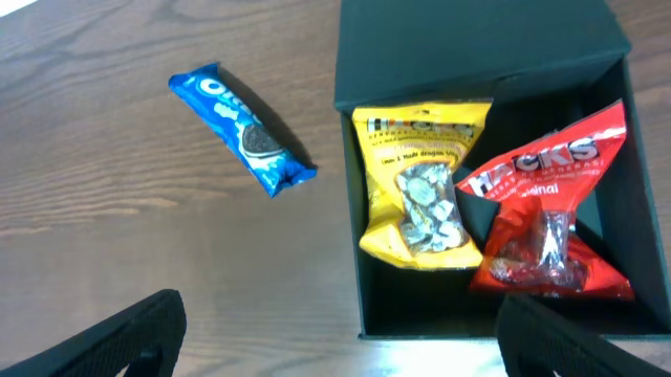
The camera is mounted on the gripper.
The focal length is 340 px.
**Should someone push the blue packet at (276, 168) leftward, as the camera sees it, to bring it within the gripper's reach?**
no

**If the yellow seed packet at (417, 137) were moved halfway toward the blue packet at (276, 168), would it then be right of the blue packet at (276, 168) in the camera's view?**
yes

